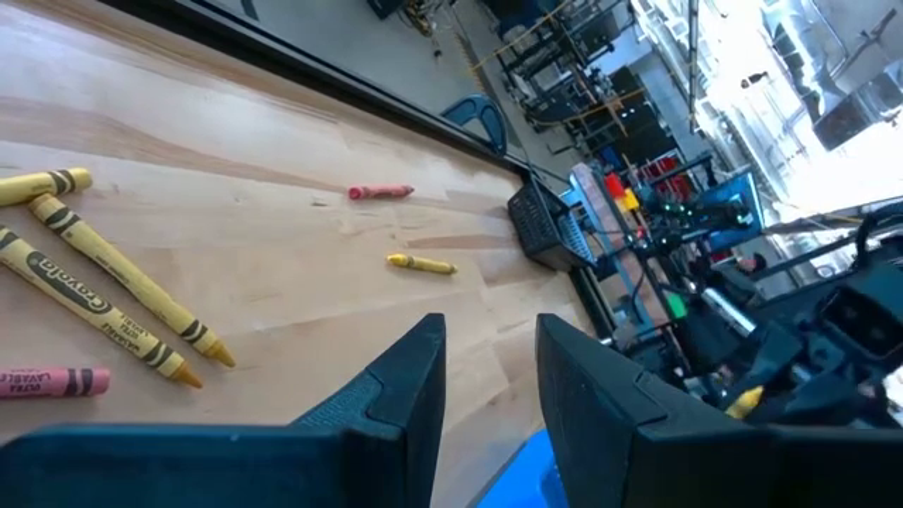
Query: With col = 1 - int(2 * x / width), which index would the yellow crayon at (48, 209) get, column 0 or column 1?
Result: column 1
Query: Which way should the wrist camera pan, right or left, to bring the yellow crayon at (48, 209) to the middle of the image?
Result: left
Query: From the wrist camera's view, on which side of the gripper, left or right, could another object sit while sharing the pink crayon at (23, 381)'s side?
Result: left
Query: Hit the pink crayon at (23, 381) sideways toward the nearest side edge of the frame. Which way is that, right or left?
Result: left
